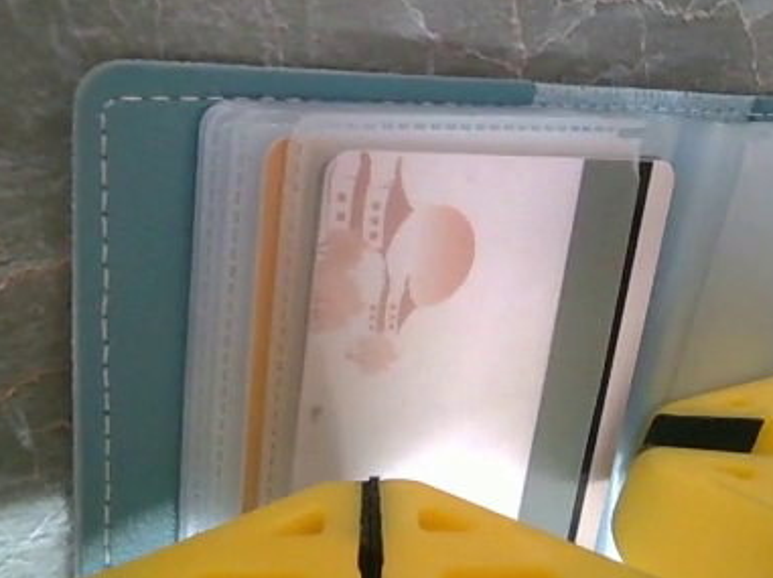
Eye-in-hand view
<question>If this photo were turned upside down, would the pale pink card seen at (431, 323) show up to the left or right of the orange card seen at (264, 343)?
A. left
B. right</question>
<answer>A</answer>
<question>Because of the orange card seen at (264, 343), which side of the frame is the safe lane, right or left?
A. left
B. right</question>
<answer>B</answer>
